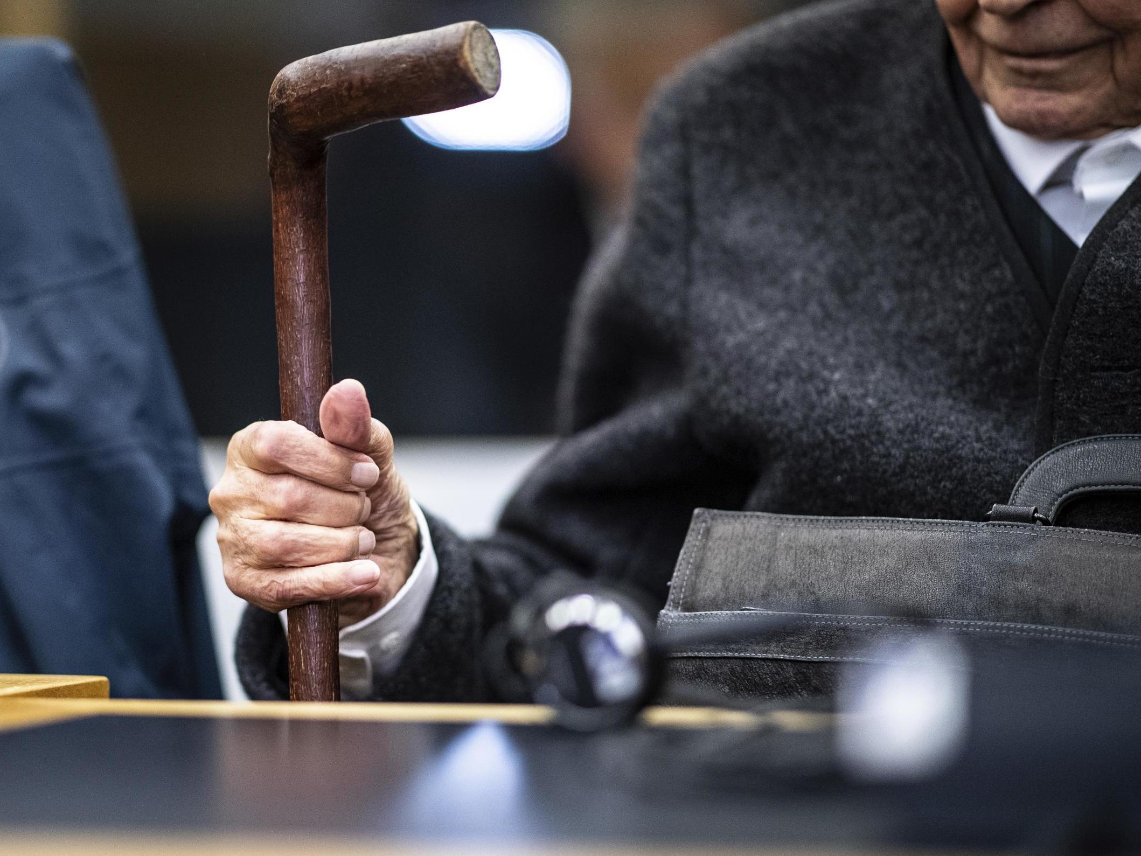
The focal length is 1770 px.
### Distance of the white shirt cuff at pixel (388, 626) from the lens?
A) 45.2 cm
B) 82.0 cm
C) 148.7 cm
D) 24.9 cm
B

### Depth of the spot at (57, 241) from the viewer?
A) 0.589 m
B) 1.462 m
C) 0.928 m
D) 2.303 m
C

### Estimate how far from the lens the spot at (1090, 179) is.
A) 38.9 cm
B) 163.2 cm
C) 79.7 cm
C

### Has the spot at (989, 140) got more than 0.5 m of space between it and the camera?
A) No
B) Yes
B

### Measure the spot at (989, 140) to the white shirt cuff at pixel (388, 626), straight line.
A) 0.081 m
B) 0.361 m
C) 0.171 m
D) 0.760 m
B

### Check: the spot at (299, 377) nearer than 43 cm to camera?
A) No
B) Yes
A

